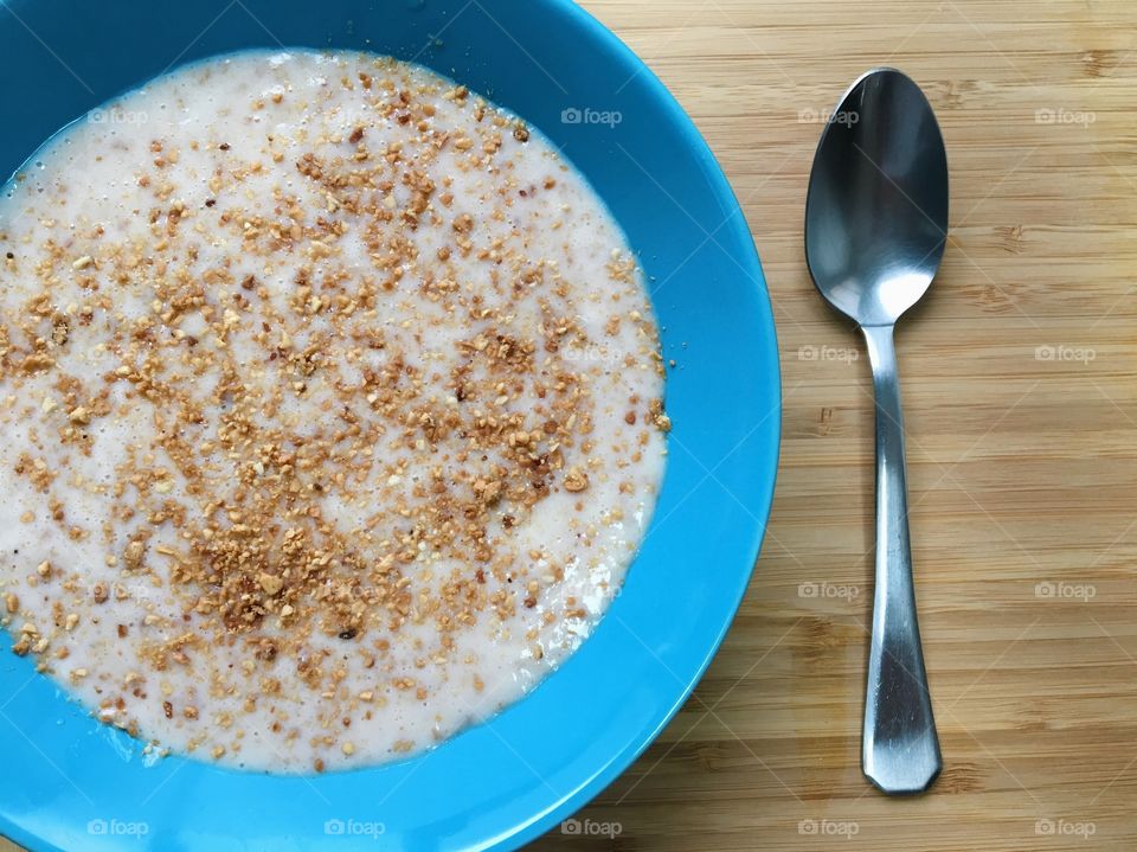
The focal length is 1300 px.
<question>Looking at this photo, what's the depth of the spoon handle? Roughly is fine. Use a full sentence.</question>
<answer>The distance between the camera and the spoon handle comes out to 328 mm.</answer>
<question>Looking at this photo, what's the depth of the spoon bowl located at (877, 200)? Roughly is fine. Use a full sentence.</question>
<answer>The distance between the camera and the spoon bowl located at (877, 200) comes out to 337 mm.</answer>
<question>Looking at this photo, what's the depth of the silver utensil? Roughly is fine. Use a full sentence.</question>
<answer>The distance between the camera and the silver utensil comes out to 334 mm.</answer>
